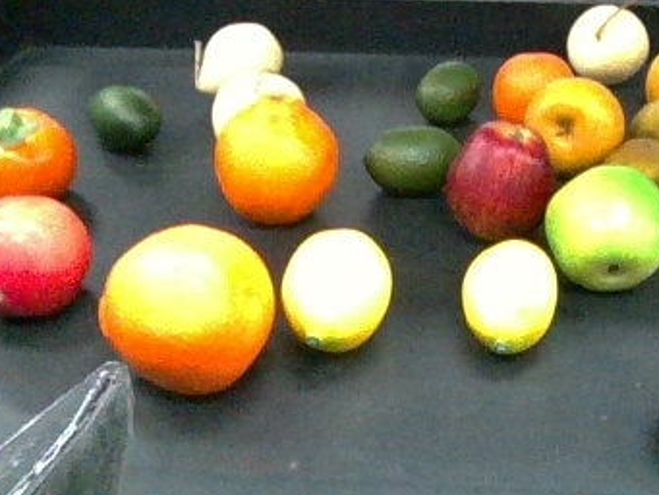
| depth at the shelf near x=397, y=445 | 0.428 m |
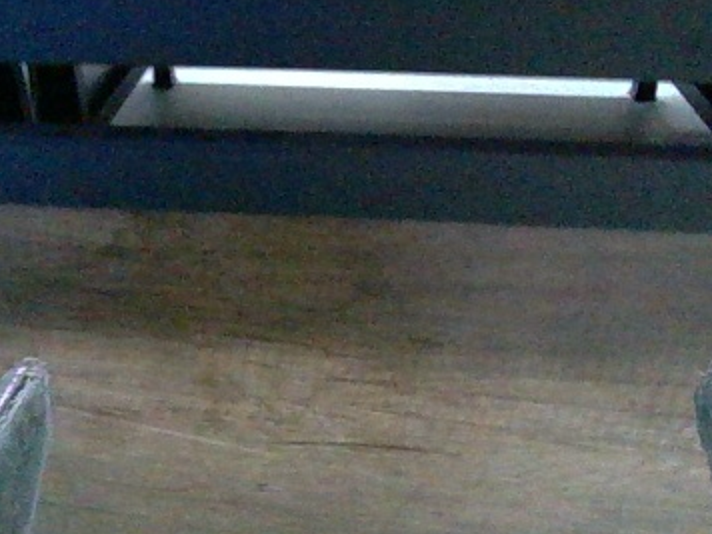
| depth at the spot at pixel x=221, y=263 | 0.317 m |
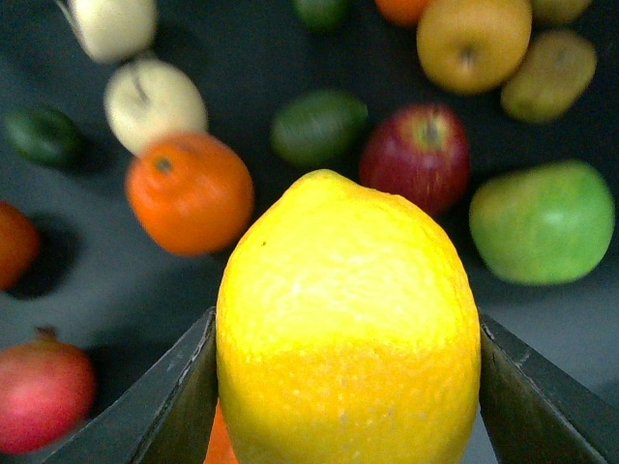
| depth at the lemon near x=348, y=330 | 0.071 m |
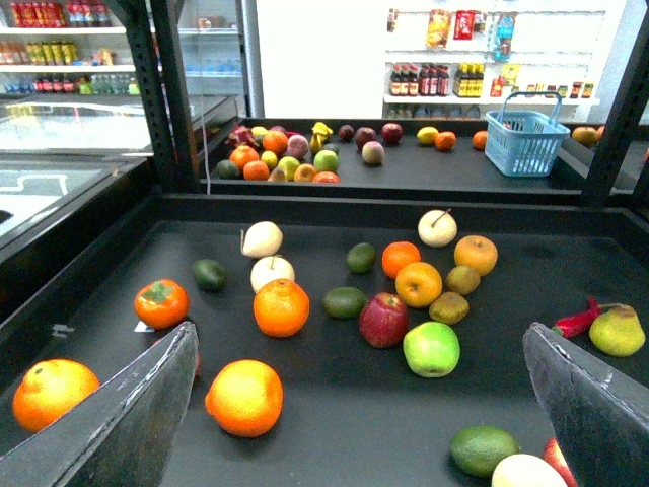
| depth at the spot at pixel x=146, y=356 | 0.083 m |
